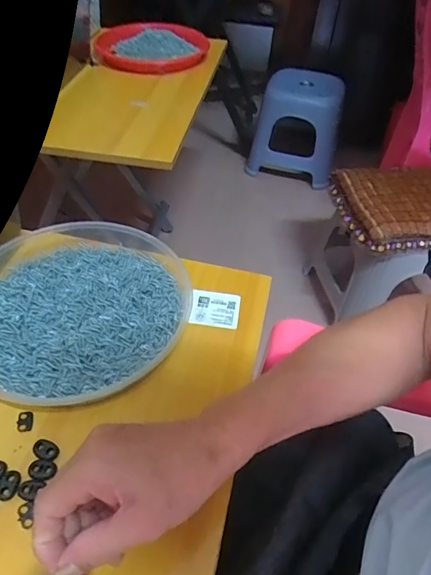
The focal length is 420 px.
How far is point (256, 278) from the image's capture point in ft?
1.669

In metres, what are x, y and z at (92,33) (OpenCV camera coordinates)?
(-0.262, -0.541, 0.898)

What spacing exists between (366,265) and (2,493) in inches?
31.08

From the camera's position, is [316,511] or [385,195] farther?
[385,195]

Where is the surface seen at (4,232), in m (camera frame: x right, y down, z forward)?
(-0.253, -0.066, 0.506)

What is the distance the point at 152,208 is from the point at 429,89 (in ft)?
2.580

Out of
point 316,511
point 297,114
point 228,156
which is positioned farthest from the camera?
point 228,156

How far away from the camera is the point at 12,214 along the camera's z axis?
20.06 inches

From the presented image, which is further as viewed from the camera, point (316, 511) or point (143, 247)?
point (143, 247)

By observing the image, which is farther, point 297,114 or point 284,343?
point 297,114

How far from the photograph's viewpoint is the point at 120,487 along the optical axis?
0.829ft

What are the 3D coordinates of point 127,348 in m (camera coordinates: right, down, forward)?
(-0.086, 0.060, 0.412)

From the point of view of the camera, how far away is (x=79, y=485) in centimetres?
24.9

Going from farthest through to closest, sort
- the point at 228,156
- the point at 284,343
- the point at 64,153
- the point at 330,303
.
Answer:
the point at 228,156, the point at 330,303, the point at 64,153, the point at 284,343

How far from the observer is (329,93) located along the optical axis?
138.7cm

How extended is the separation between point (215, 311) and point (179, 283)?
2.06 inches

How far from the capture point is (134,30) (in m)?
0.973

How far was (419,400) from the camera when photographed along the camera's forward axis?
0.435 metres

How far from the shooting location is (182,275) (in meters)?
0.455

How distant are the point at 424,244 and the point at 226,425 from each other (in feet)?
2.402

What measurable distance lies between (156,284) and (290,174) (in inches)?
46.50

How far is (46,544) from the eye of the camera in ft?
0.837

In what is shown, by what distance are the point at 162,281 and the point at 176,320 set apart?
0.171ft
